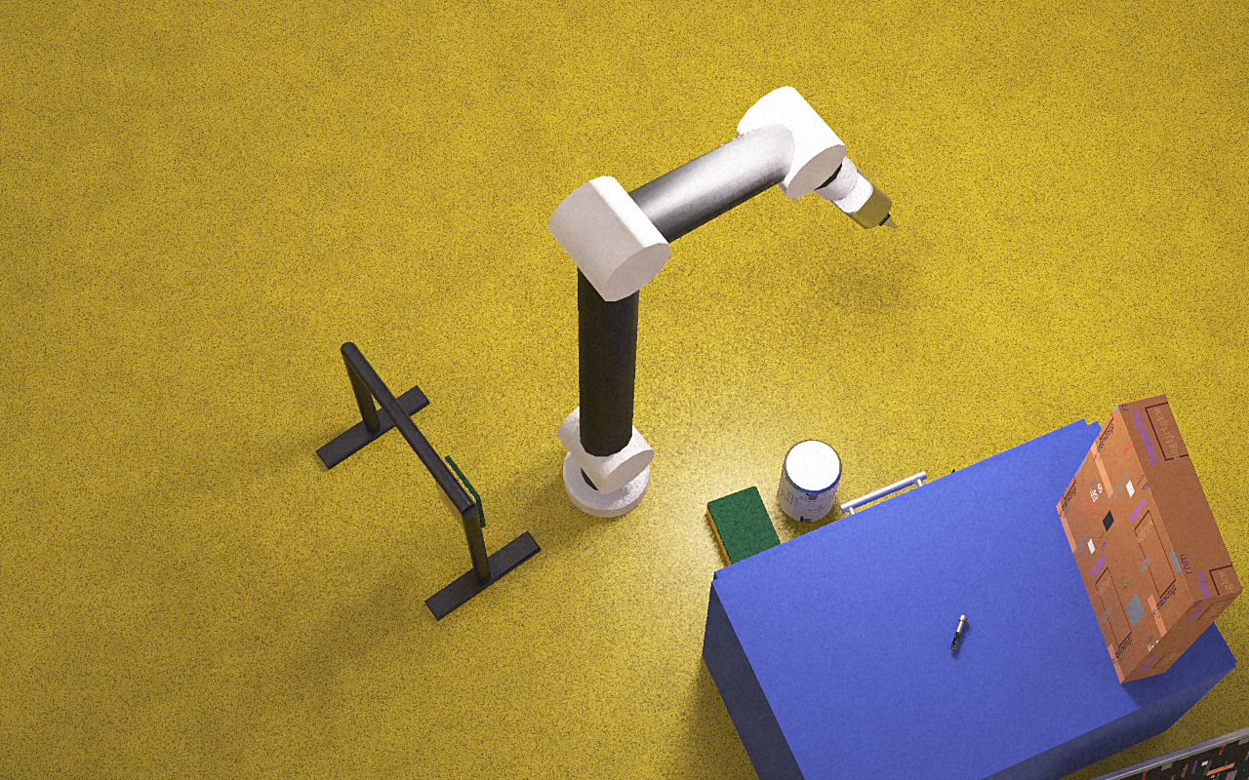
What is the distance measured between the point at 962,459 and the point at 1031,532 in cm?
36.1

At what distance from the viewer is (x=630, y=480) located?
239.6 cm

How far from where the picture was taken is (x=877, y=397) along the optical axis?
2.530 metres

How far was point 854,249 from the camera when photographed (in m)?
2.620

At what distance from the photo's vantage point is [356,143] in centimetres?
269.0

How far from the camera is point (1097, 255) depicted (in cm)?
261.5

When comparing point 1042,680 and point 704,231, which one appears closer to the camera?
point 1042,680

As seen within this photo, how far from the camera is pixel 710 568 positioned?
95.77 inches

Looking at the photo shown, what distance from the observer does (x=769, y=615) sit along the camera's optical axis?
2100mm

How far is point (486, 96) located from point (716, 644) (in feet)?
3.012

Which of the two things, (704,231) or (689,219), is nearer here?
(689,219)

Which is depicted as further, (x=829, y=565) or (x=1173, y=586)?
(x=829, y=565)

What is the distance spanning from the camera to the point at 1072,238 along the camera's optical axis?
2.626m

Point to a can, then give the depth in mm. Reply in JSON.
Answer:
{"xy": [809, 480], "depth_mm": 2364}

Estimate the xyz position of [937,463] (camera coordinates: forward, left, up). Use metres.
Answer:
(2.491, -0.410, -0.097)

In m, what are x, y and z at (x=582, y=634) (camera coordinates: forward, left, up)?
(2.398, 0.054, -0.308)

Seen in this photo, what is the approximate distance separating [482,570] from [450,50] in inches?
32.12

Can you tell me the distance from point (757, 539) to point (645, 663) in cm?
21.2
